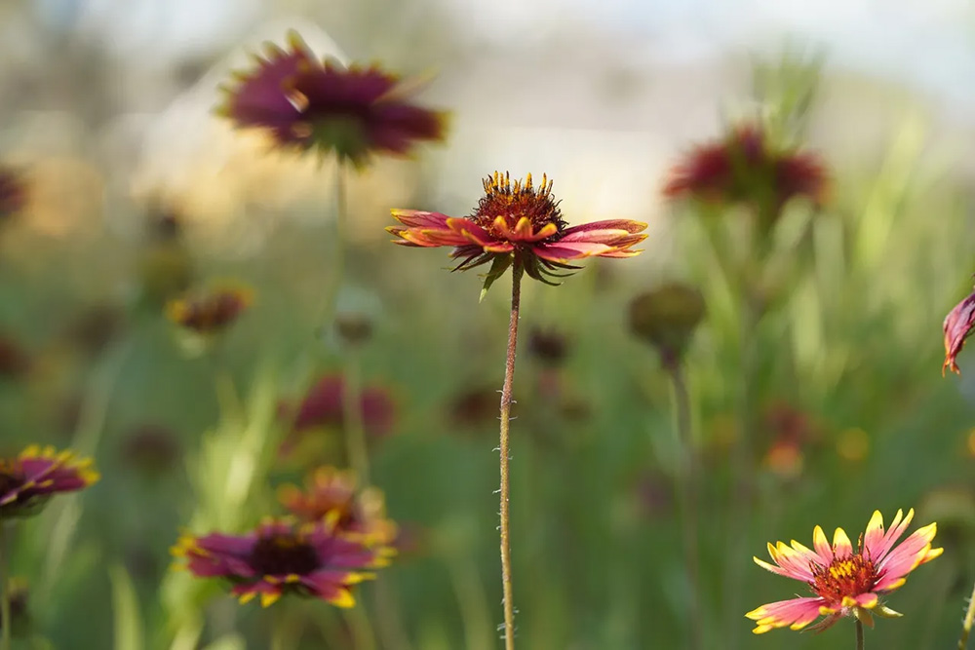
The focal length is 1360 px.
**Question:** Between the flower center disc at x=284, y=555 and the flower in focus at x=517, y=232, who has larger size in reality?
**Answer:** The flower in focus is physically larger.

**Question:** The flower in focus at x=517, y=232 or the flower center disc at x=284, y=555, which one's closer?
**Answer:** The closer one is the flower in focus.

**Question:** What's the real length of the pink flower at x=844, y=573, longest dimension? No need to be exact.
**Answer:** Approximately 40 millimetres.

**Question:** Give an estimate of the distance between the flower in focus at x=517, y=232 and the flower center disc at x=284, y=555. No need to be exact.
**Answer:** I get 109 millimetres.

